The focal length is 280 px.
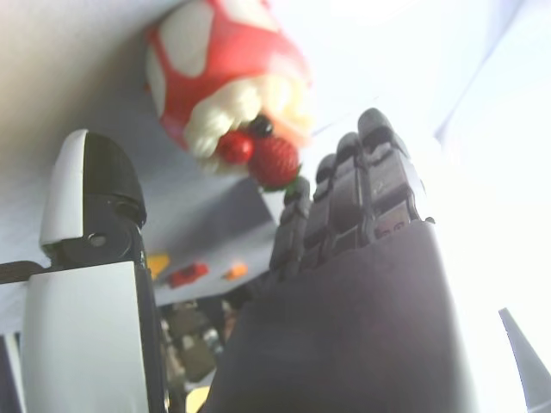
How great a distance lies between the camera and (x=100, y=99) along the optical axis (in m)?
0.122

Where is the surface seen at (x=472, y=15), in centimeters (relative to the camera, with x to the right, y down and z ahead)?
(13.0, -15.0, 20.3)

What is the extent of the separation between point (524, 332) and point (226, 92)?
2.063 ft

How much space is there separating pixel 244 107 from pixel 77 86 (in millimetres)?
72

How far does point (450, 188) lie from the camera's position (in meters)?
0.216

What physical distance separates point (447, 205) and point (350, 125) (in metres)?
0.099

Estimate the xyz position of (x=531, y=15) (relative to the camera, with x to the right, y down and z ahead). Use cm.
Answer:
(19.4, -16.8, 22.4)

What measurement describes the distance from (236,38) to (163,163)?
108 mm

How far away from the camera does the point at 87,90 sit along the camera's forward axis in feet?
0.379

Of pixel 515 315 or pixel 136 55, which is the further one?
pixel 515 315

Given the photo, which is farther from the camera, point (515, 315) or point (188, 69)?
point (515, 315)

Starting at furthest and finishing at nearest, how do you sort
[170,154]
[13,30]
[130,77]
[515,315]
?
[515,315] → [170,154] → [130,77] → [13,30]

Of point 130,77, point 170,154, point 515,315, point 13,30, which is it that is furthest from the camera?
point 515,315

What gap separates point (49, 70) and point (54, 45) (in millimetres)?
11

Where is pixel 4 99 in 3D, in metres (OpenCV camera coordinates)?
(-0.109, -0.045, 0.102)

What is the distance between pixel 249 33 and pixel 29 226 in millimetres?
181

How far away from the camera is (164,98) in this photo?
4.19 inches

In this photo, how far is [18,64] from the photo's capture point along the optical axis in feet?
0.311

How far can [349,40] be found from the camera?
0.544 feet

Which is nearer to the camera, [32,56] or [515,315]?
[32,56]

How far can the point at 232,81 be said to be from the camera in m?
0.099

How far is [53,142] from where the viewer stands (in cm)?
13.0

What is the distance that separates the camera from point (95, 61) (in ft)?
0.353
